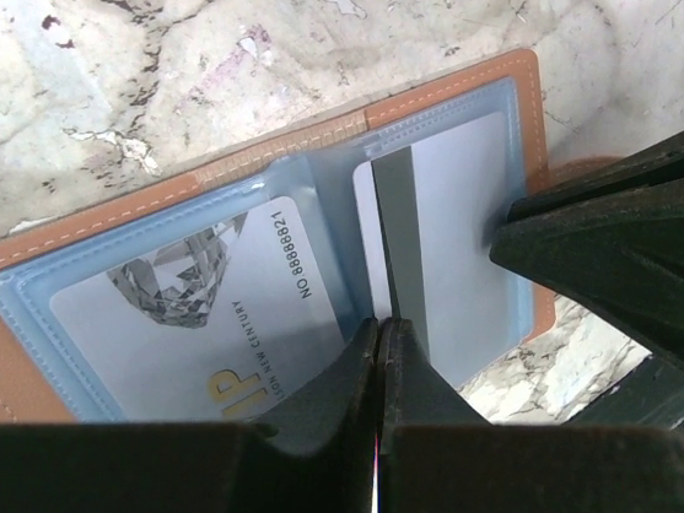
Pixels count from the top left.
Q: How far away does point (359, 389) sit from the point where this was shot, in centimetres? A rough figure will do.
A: 9 centimetres
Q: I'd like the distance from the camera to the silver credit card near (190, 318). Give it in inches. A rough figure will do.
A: 5 inches
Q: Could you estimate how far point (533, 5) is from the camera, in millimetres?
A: 146 millimetres
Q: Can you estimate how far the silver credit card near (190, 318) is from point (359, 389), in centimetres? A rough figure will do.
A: 6 centimetres
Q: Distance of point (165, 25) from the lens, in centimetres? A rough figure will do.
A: 11 centimetres
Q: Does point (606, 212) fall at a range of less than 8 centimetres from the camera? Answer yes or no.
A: no
